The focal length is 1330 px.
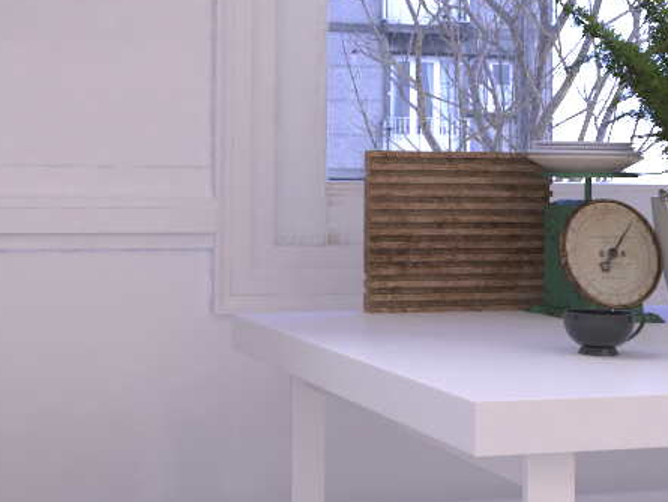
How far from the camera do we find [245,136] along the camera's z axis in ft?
7.20

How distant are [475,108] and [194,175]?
7.62ft

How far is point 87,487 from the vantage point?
214 cm

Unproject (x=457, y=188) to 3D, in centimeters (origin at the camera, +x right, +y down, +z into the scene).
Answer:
(18, -9, 201)

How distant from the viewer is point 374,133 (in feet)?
19.4

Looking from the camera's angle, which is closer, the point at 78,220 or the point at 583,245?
the point at 583,245

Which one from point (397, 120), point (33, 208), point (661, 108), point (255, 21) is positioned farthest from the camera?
point (397, 120)

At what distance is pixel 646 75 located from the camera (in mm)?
1859

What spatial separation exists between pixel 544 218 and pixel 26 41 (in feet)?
2.77

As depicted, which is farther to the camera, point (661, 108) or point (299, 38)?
point (299, 38)

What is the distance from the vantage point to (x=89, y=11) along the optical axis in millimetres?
2091

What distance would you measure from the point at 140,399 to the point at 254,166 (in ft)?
1.39

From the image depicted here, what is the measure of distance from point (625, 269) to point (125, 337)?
0.78m

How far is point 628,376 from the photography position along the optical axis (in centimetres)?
141

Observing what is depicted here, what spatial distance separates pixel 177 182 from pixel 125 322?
24cm

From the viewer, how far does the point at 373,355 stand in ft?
4.98

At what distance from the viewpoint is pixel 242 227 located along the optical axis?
2.20 metres

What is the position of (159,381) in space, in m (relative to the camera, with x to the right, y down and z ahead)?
(-0.28, 0.21, 2.17)

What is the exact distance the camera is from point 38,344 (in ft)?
6.88

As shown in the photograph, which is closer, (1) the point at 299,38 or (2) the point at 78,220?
(2) the point at 78,220

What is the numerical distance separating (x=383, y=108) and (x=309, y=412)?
4103mm

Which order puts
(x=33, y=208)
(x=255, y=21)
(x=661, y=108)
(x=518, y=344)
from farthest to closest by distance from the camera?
(x=255, y=21) > (x=33, y=208) > (x=661, y=108) > (x=518, y=344)

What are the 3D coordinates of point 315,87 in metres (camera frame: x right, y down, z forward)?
(-0.03, -0.28, 2.28)
